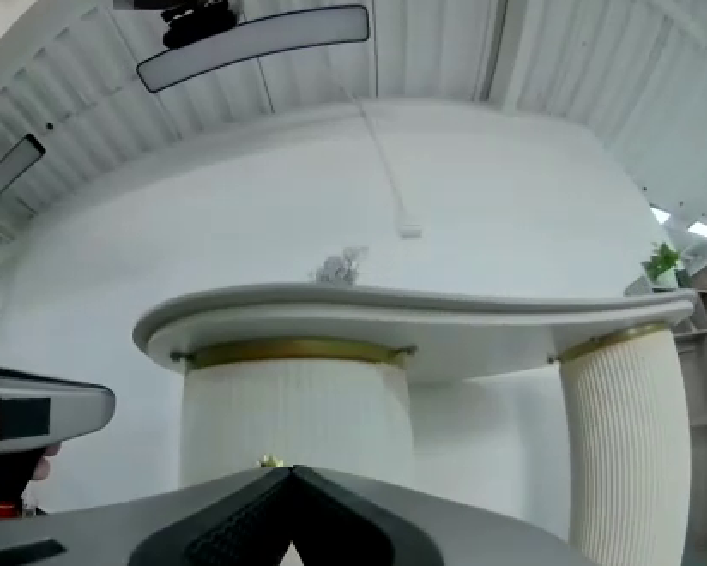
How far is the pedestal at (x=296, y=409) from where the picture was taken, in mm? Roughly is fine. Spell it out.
two hundred twenty-eight millimetres
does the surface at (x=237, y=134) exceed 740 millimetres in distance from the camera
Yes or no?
yes
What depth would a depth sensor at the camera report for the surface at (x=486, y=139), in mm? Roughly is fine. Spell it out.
one thousand four hundred eighty-seven millimetres
